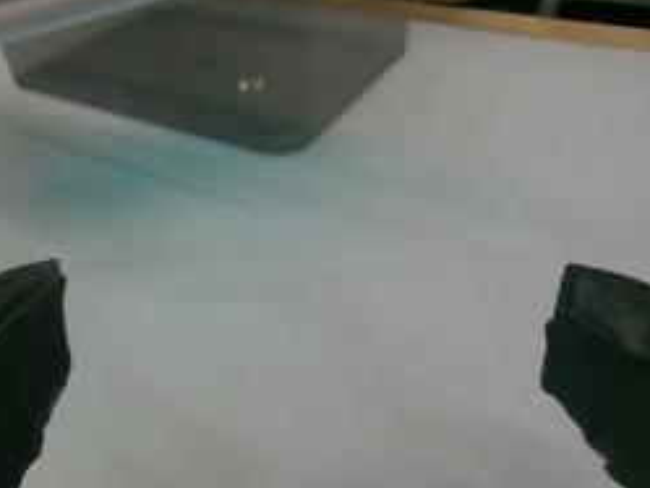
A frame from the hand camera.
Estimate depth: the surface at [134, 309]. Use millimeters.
About 209 mm
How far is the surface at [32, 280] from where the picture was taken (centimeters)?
About 7.7 cm
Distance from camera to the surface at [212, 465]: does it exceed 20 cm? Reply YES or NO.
NO
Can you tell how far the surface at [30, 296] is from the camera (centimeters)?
About 7.4 cm
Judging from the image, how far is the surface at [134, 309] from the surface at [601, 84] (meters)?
About 0.291 m
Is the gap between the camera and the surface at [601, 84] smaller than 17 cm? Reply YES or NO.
NO
